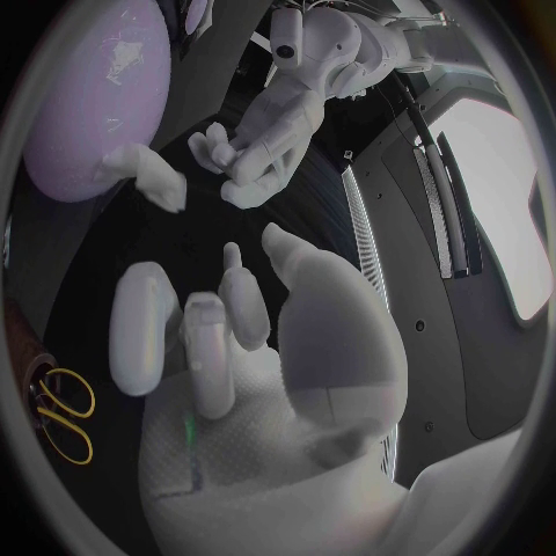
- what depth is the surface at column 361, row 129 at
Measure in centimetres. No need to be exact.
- about 190cm
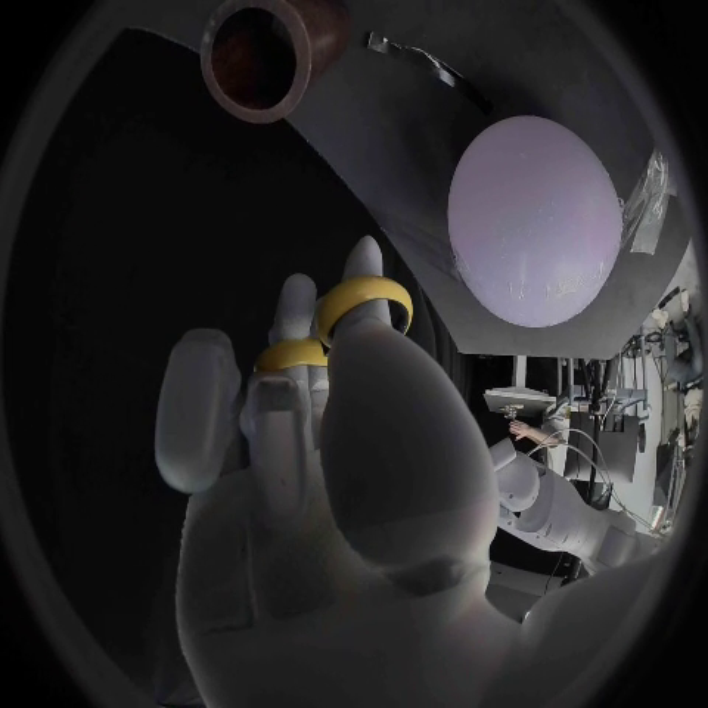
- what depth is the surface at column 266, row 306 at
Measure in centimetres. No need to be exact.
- about 50cm
